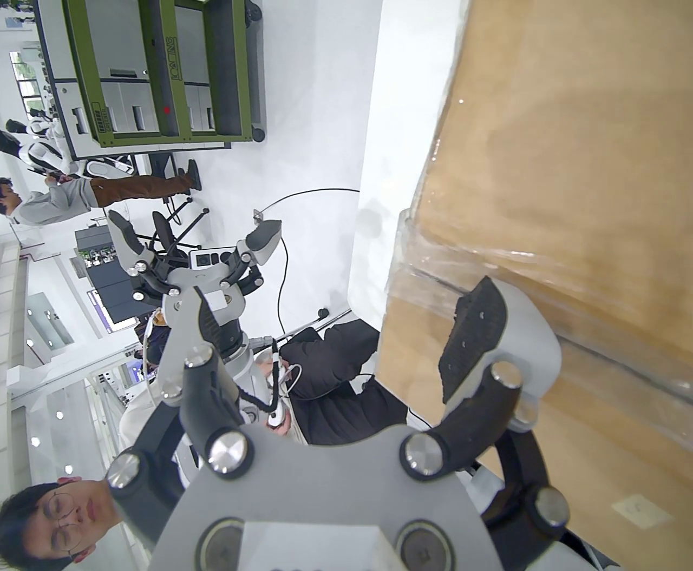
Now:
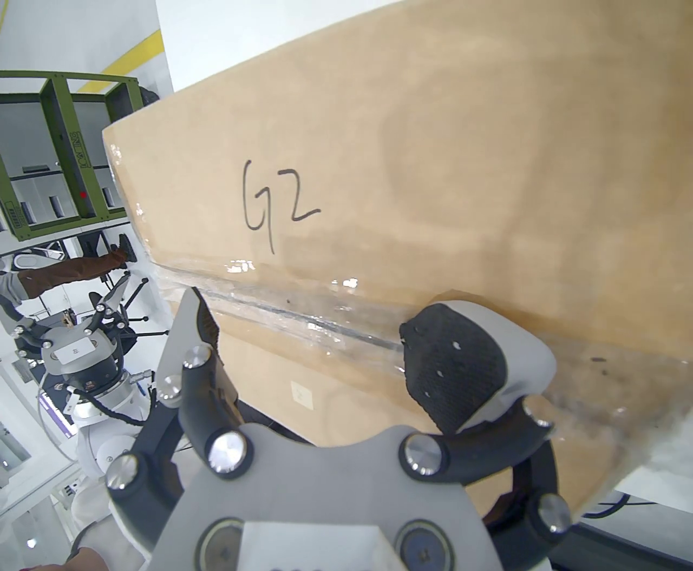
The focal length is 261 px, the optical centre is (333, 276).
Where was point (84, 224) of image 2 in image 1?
[163, 142]
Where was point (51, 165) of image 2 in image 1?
[138, 72]
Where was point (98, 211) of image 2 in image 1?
[182, 130]
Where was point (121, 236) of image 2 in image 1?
[190, 161]
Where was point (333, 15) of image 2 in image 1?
out of view
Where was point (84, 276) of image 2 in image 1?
[151, 194]
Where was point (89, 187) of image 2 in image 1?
[177, 103]
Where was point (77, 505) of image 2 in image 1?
[126, 422]
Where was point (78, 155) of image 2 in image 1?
[171, 64]
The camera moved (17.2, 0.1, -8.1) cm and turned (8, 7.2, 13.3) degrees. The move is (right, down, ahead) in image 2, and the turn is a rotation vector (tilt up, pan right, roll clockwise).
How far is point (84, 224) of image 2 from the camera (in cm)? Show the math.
In image 1: (163, 142)
Lens distortion: too large to triangulate
Estimated depth ~ 116.1 cm
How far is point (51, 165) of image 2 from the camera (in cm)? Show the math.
In image 1: (138, 72)
Lens distortion: too large to triangulate
Estimated depth ~ 121.5 cm
